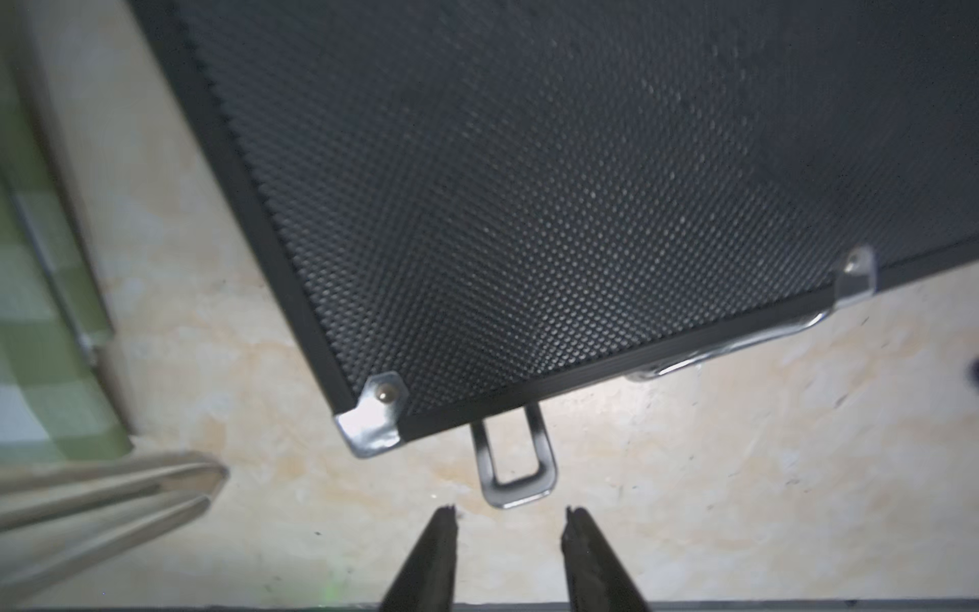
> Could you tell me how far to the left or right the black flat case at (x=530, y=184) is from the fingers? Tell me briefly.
Best guess: 9 millimetres right.
